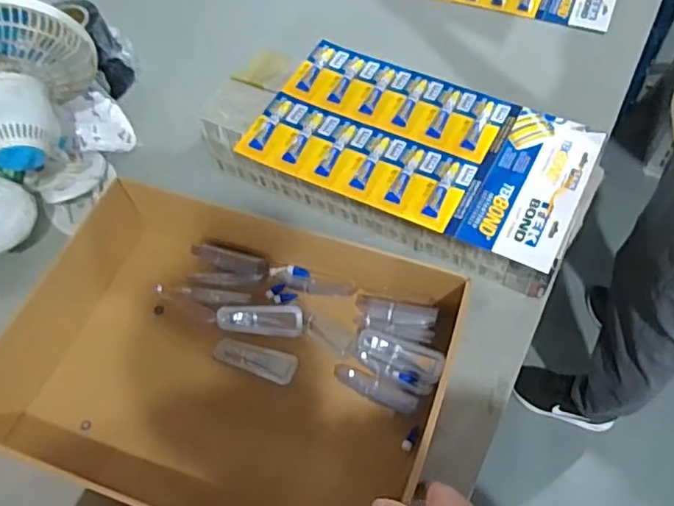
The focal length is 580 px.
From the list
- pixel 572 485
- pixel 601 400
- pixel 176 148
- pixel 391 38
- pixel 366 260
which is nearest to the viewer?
pixel 366 260

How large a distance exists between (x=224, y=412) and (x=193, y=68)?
59.2 cm

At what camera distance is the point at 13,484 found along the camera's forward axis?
670 millimetres

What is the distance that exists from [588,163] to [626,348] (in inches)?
17.76

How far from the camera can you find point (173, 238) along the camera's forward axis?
0.828m

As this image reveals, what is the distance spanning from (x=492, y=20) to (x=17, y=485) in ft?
3.286

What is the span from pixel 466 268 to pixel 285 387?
0.280 m

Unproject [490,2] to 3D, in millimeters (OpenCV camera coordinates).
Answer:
(276, -448, 1047)

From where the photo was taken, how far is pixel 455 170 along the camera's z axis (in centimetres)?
71.8

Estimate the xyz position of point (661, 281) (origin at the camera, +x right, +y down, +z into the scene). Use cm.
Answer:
(46.4, 4.0, 79.7)

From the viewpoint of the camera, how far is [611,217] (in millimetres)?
1656

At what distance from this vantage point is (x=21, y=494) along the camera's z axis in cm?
66.5

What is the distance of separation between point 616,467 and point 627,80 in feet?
3.031

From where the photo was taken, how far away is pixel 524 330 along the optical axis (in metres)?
0.721

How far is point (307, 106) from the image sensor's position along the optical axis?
2.606 feet

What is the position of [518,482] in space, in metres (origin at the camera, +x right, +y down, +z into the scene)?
(0.425, 0.536, 1.310)

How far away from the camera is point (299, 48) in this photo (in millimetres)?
1026

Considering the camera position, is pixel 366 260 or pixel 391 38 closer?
pixel 366 260

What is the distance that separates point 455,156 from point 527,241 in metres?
0.151

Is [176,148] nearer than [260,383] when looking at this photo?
No

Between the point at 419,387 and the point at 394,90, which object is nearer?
the point at 419,387

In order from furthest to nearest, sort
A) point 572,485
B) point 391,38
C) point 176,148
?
point 572,485
point 391,38
point 176,148

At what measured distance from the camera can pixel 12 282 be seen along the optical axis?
2.725 ft
